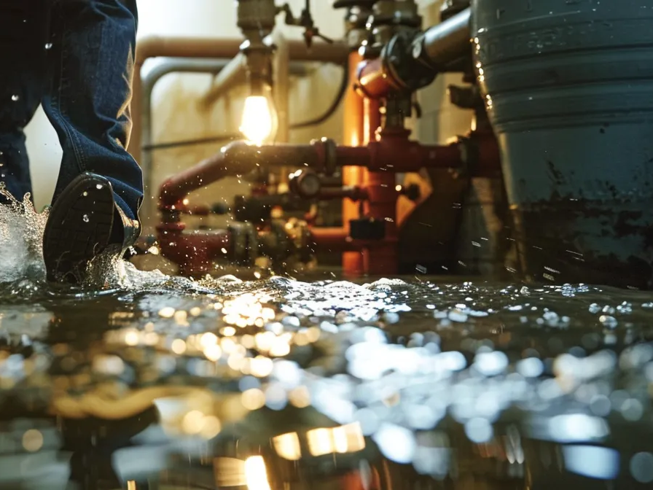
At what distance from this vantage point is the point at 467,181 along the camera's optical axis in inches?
102

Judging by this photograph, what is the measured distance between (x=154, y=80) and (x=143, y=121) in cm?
21

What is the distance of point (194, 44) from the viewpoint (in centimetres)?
376

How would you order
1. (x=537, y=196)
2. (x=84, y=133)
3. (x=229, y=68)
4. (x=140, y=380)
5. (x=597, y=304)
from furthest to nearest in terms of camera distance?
(x=229, y=68) > (x=537, y=196) > (x=84, y=133) > (x=597, y=304) > (x=140, y=380)

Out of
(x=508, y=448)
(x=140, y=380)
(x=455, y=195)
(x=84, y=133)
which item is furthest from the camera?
(x=455, y=195)

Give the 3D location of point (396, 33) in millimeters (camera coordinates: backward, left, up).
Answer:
(-2441, -185, 566)

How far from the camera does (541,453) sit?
0.40m

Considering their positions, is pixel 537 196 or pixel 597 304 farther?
pixel 537 196

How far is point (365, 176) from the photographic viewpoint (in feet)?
9.57

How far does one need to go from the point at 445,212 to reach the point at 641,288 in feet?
3.82

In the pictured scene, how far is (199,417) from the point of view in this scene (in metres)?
0.45

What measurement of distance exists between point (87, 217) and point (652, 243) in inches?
36.6

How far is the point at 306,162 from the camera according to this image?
2344 mm

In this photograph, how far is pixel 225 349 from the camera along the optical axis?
68 cm

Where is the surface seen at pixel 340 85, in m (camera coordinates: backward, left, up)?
(-3.88, -0.06, 0.68)

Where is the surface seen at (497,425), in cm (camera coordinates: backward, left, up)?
(-44, -8, -9)

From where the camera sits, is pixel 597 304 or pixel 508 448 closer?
pixel 508 448

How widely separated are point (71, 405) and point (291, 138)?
144 inches

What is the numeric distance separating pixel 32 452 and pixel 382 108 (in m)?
2.26

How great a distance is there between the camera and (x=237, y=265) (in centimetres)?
256

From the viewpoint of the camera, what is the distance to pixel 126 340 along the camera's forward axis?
2.30 feet

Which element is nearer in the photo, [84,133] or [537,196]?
[84,133]

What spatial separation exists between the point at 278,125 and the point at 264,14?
0.75 metres
